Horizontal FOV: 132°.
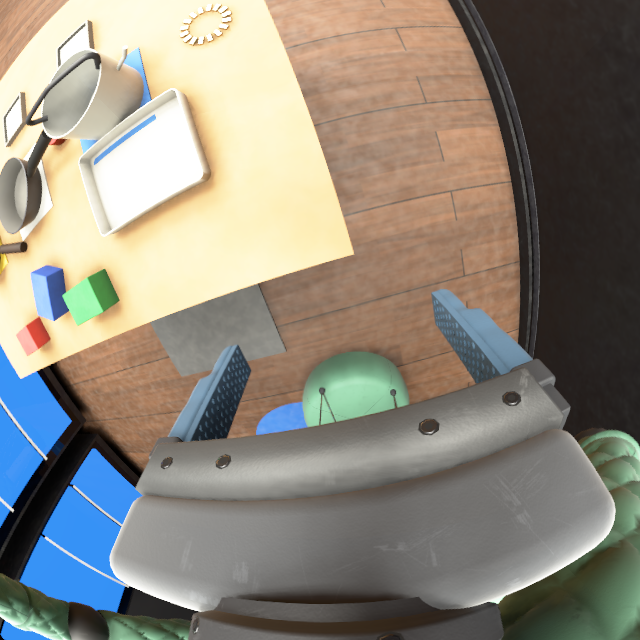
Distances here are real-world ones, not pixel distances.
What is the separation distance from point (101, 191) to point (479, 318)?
1.503ft

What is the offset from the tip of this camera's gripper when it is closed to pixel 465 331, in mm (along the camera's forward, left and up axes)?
(-52, -49, 3)

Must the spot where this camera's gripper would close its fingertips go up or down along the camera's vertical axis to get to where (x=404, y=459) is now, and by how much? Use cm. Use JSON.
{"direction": "down", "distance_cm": 2.0}

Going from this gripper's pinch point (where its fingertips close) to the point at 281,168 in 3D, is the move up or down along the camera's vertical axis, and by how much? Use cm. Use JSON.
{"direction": "up", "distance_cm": 18.2}

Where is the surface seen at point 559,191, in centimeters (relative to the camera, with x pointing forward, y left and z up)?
(67.5, -88.0, 47.2)

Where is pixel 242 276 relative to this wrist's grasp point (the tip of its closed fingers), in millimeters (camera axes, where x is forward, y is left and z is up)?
(192, 108, 64)

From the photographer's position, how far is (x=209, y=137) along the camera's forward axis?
0.265 meters

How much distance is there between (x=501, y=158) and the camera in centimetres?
89.4

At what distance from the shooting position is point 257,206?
12.01 inches

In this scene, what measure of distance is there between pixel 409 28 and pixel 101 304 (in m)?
1.419

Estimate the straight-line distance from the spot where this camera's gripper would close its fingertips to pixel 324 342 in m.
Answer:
1.165

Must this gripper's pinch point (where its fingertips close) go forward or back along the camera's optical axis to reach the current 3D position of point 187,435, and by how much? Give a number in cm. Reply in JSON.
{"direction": "back", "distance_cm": 5.8}

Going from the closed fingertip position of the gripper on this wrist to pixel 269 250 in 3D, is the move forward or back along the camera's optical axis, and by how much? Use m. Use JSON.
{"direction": "forward", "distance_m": 0.177}

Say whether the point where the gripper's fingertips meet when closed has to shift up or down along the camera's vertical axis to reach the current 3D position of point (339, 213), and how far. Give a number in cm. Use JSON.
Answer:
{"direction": "up", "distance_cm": 13.2}

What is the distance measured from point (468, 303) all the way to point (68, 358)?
8.521 ft

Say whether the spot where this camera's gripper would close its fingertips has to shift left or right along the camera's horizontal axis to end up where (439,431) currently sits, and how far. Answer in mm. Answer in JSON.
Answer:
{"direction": "right", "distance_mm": 17}

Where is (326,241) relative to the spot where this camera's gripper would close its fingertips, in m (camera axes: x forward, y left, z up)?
(0.171, 0.001, 0.102)

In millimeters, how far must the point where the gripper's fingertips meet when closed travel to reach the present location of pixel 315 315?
1100

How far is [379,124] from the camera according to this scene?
2.893ft

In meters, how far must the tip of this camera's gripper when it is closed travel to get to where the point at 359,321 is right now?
1.121
